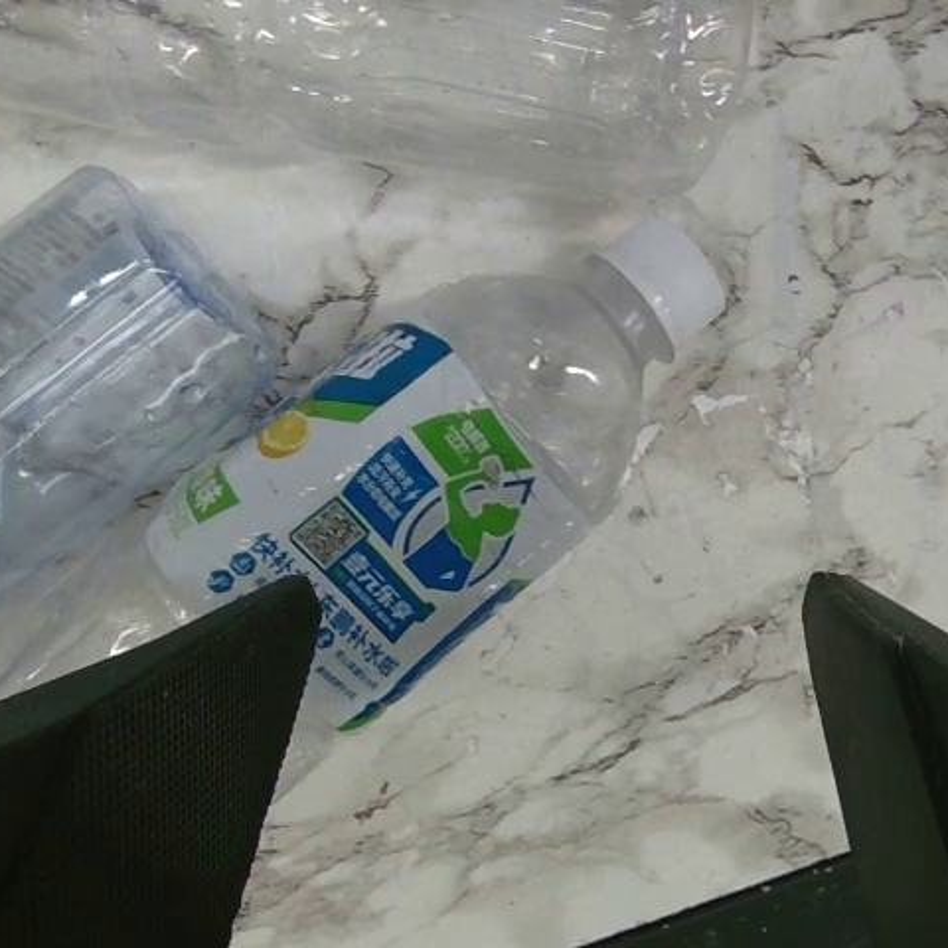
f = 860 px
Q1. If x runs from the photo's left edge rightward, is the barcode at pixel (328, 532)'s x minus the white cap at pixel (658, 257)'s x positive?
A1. No

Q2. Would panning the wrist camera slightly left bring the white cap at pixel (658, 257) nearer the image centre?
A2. No

